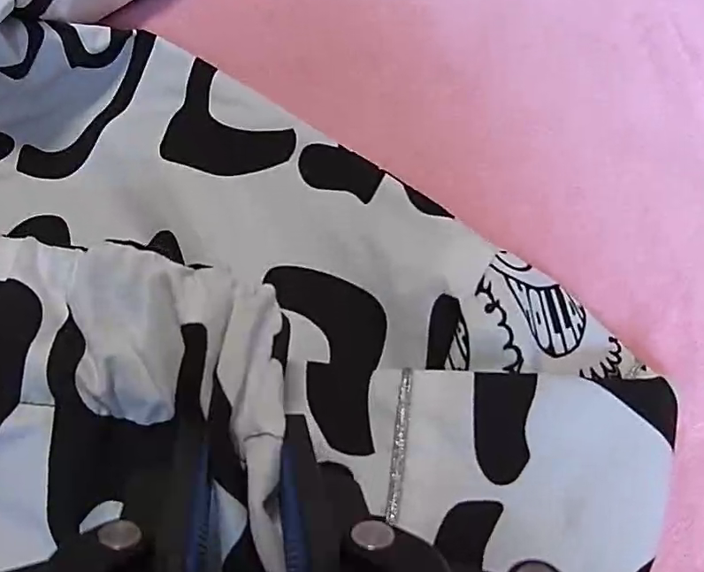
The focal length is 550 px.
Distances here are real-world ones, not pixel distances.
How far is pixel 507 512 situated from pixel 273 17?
0.740 ft

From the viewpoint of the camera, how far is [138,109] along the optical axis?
0.190m

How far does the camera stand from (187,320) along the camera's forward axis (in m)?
0.135

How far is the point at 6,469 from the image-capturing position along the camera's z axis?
12.2cm

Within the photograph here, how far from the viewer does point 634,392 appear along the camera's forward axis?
5.49 inches

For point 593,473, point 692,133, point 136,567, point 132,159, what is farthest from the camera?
point 692,133

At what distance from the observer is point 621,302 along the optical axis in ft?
0.573

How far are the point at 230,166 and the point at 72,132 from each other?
7.4 centimetres

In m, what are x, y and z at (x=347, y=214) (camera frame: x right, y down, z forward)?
(-0.001, -0.023, 0.171)

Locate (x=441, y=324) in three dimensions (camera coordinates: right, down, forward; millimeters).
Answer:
(26, 11, 155)

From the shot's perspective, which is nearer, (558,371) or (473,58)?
(558,371)

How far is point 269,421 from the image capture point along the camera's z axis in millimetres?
118

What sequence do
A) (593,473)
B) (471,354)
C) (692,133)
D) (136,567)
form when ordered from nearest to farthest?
(136,567), (593,473), (471,354), (692,133)

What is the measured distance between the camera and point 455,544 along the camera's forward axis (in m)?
0.120

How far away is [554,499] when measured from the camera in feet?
0.409

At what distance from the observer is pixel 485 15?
245 millimetres

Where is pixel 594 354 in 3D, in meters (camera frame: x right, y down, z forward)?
(0.075, 0.020, 0.153)

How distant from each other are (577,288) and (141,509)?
5.97 inches

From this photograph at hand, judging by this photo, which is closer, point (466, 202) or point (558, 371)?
point (558, 371)

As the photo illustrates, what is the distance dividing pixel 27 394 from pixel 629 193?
22.6 cm

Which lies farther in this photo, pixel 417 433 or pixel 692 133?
pixel 692 133

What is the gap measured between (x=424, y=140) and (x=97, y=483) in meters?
0.162

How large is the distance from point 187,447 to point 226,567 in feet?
0.098
